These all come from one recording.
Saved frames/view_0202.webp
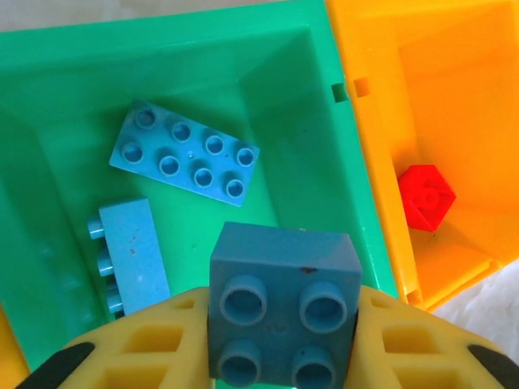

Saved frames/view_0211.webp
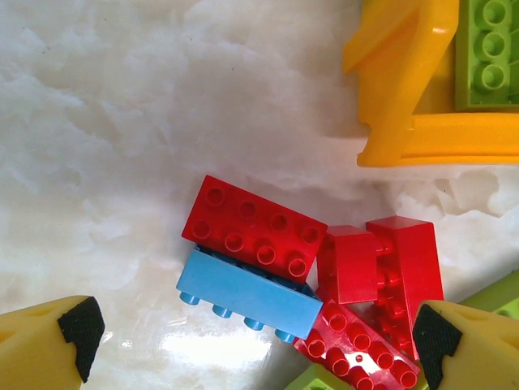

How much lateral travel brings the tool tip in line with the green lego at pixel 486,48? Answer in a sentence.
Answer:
The lateral offset of the green lego at pixel 486,48 from the gripper fingertips is 0.120 m right.
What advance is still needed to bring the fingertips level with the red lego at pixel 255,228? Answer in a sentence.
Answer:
Moving straight along its axis, the tool tip reaches the level of the red lego at pixel 255,228 after 0.061 m.
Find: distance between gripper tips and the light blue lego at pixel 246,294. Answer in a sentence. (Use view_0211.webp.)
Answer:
The gap between the jaw tips and the light blue lego at pixel 246,294 is about 0.047 m.
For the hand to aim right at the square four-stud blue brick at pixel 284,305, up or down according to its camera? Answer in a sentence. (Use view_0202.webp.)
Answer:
From the wrist cam's viewpoint, getting the tool on the square four-stud blue brick at pixel 284,305 means going up.
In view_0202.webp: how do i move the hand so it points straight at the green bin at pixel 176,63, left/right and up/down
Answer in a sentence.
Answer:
To line the gripper up with the green bin at pixel 176,63, it should move 0.036 m left and 0.055 m up.
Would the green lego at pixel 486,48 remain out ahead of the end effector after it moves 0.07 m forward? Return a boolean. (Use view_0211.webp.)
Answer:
True
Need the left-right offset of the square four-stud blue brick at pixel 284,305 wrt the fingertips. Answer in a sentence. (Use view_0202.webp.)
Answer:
The horizontal offset in the image from the tool tip to the square four-stud blue brick at pixel 284,305 is 0.001 m right.
